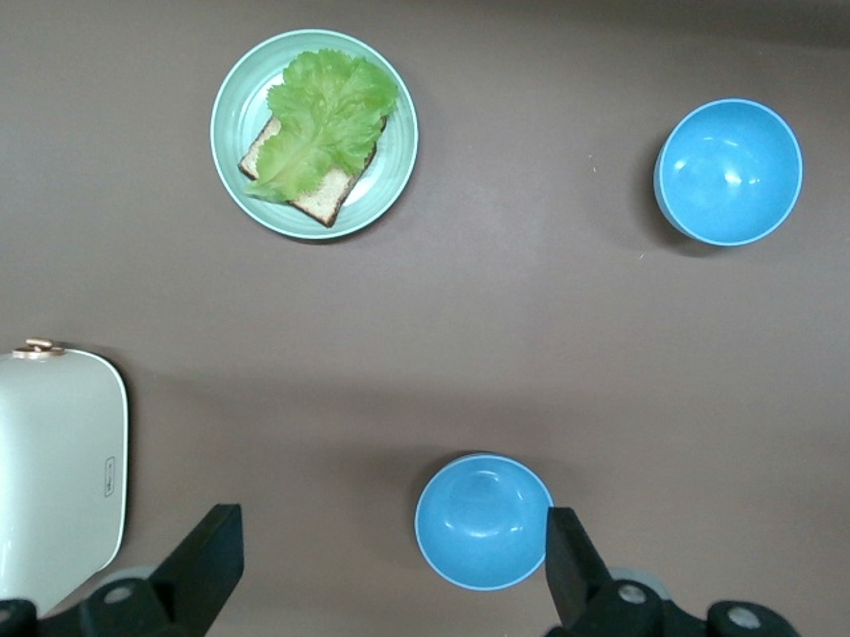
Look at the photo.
**Tell me if the plate near 241,112 would slide into a 0.4 m opening without touching the sides.**
Yes.

**depth of the plate near 241,112
[metres] No need to be exact. Reply in plain English.**
0.49 m.

**Need depth of the look-alike blue bowl near 731,162 from the camera. [metres] No need to be exact. Reply in plain English.**
Maybe 0.50 m.

**Planning a pinch grasp on the look-alike blue bowl near 731,162: how wide is it, in metres? No need to be exact. Reply in plain English.**
About 0.13 m across.

